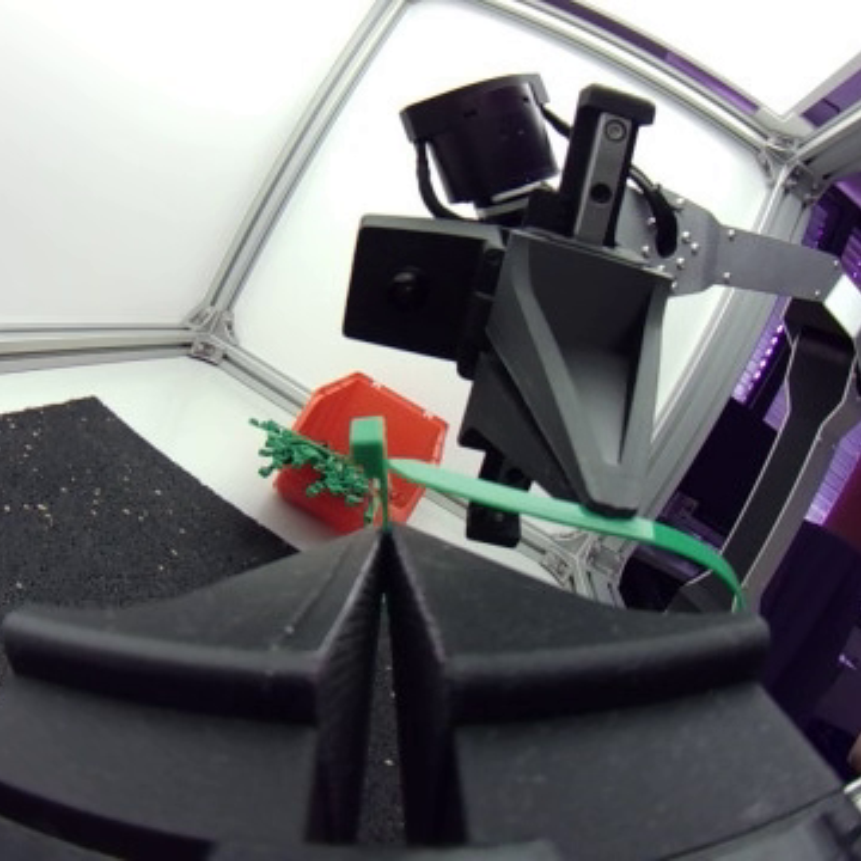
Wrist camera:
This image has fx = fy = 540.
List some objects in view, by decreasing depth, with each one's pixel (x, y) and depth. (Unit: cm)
- red plastic container: [412, 431], 70.5 cm
- green plastic plant: [285, 448], 43.6 cm

